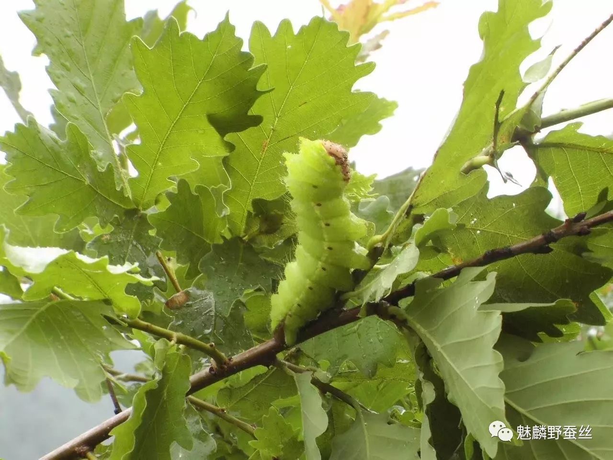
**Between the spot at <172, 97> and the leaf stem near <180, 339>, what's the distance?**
8.5 centimeters

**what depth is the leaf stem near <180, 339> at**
29.0 centimeters

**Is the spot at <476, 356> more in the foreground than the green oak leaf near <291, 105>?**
Yes

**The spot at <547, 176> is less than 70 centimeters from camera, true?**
Yes

